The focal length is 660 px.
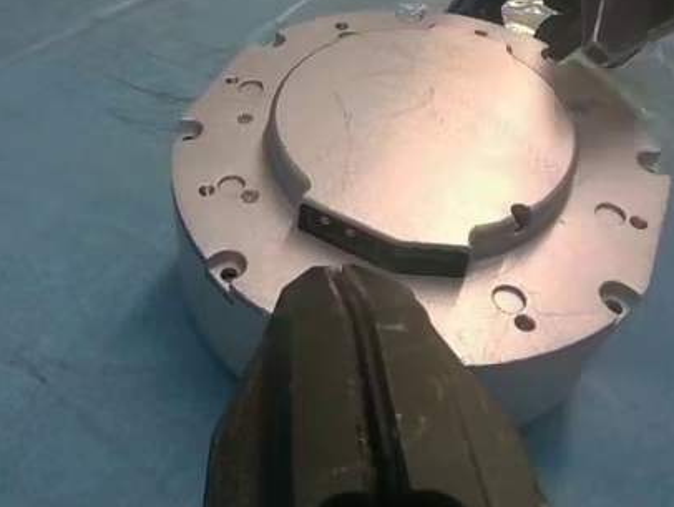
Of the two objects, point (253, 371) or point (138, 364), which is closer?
point (253, 371)

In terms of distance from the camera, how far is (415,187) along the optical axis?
0.382ft

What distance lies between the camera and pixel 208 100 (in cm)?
13.7

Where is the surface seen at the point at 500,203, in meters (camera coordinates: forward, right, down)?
(0.117, 0.028, -0.009)

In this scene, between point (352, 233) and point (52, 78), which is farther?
point (52, 78)

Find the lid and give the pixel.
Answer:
[425,143]

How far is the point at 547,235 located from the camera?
121mm

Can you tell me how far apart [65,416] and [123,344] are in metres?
0.020

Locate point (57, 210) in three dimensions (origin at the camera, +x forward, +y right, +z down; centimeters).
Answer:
(15.9, -7.1, -1.1)

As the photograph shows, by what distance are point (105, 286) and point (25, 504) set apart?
0.052 meters

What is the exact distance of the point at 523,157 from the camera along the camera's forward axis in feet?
0.409

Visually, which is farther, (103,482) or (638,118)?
(638,118)

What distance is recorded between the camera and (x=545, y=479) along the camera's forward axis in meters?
0.124

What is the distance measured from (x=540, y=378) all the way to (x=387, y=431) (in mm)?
57

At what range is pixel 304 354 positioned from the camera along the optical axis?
0.070 m

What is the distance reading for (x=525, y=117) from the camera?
0.132 meters

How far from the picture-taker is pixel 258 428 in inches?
2.58
